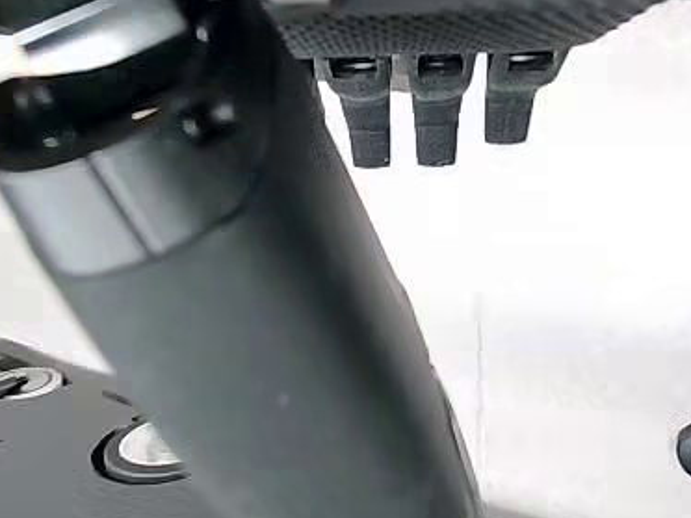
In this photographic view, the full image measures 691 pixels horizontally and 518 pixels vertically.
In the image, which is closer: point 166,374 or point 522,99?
point 166,374

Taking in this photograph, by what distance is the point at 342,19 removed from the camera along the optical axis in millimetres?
77

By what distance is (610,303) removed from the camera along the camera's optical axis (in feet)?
1.894

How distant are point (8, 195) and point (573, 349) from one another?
623 mm

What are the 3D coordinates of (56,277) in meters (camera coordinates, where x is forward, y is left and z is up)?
(0.055, 0.028, -0.002)

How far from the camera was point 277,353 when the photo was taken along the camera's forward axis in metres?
0.058

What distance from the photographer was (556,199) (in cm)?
58.1

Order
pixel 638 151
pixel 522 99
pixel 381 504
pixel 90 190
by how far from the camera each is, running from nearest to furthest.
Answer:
pixel 90 190, pixel 381 504, pixel 522 99, pixel 638 151

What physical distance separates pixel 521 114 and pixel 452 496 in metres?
0.122

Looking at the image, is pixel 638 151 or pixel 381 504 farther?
pixel 638 151

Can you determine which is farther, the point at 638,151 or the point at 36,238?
the point at 638,151

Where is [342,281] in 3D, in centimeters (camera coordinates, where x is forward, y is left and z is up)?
(6.2, 0.0, -0.2)

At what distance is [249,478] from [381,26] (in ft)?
0.215

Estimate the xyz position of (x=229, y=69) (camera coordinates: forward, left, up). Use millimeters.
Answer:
(54, 11, 19)

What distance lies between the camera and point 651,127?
0.530 meters

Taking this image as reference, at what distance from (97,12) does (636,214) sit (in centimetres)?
58.6

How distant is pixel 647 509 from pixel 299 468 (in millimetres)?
657

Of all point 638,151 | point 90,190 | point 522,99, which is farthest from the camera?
point 638,151

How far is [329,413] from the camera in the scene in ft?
0.206

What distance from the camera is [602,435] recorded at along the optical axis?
0.601 metres

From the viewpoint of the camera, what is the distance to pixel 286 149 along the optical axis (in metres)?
0.057

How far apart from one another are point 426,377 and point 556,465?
63.2 cm

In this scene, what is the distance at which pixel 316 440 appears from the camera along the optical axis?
0.207ft
